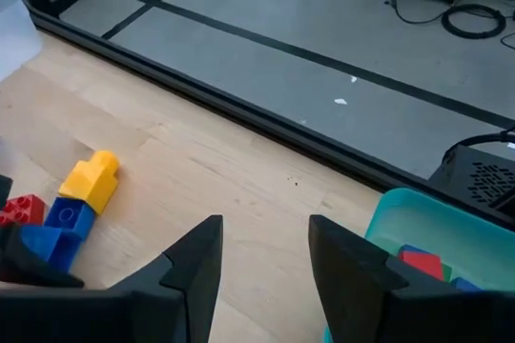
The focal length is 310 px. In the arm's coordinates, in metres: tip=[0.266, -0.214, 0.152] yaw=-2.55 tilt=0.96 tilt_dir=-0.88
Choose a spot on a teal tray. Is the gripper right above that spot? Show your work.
Teal tray: at (445, 237)
Spot straight below the gripper: (276, 310)
Offset right in the image: about 0.134 m
Offset up in the image: about 0.046 m
Image right, in the arm's axes = (cos(yaw), sin(yaw)) = (cos(-2.55), sin(-2.55)) = (-0.830, -0.558)
Image up, in the arm's axes = (-sin(yaw), cos(yaw)) = (0.558, -0.830)
Move = offset right * image right + offset up * image up = 0.134 * (-0.830, -0.558) + 0.046 * (0.558, -0.830) = (-0.086, -0.113) m
New position = tip + move = (0.266, -0.214) + (-0.086, -0.113) = (0.180, -0.327) m
Distance to move = sqrt((-0.086)^2 + (-0.113)^2) = 0.142 m
Lined up (within 0.02 m)? 0.142 >= 0.02, so no
